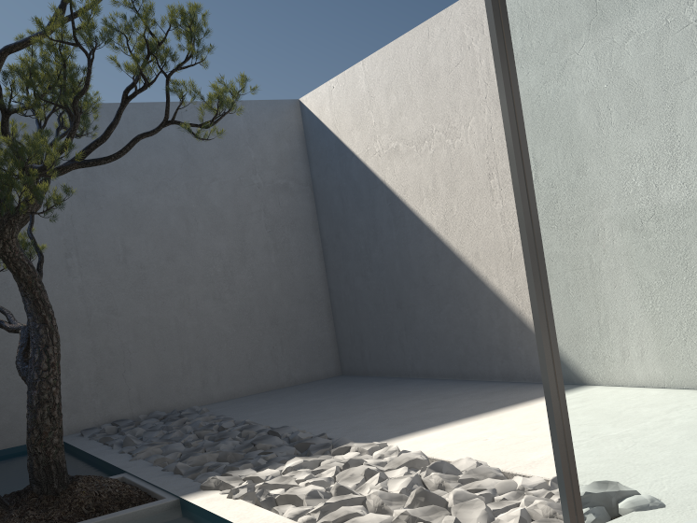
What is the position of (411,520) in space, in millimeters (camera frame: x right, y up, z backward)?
(219, -908, -2857)

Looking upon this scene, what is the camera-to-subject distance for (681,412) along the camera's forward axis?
1998mm

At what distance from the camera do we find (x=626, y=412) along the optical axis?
191 centimetres

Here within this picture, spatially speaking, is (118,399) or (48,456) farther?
(118,399)

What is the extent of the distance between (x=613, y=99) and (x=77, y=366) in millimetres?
5905

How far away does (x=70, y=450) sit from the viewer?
6318 mm

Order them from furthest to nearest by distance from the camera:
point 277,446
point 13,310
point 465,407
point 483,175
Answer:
point 13,310 > point 483,175 > point 465,407 > point 277,446

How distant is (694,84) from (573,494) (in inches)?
43.8

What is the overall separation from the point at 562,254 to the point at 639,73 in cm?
54

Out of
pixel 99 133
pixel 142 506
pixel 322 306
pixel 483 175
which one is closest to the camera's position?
pixel 142 506

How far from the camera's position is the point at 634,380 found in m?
1.93

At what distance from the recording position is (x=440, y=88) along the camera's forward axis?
622cm

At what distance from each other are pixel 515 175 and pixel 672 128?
55cm

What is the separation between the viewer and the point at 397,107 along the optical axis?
6749mm

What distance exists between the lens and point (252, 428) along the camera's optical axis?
5.48m

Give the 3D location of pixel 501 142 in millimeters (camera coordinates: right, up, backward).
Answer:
(1059, 822, -5704)

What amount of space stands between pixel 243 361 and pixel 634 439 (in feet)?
19.7

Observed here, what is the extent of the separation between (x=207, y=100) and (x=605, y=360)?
2189mm

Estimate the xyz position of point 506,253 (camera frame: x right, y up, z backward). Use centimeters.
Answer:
(111, 6, -579)

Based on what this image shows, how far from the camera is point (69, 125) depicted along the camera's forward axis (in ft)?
16.6

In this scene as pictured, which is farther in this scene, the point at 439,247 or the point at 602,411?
the point at 439,247

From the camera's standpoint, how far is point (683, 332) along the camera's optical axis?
2.03m

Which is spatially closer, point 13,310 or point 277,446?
point 277,446
